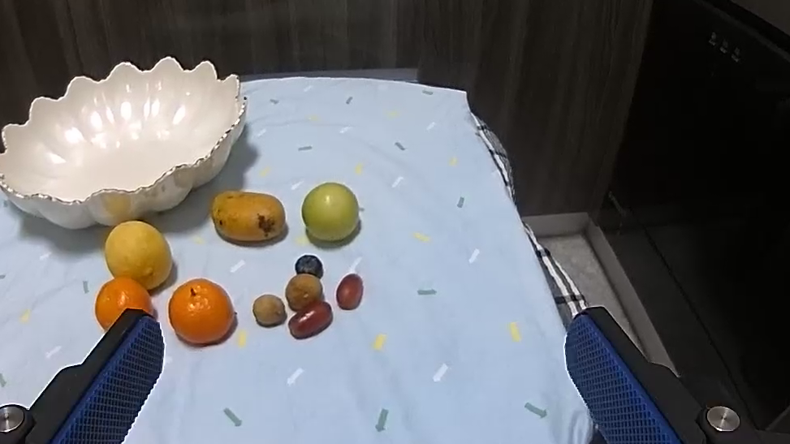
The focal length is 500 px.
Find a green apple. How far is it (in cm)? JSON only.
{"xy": [331, 207], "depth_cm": 39.8}
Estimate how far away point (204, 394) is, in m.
0.292
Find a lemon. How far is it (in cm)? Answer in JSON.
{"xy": [137, 251], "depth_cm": 34.6}
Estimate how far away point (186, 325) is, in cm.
31.5
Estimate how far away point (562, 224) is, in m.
1.034
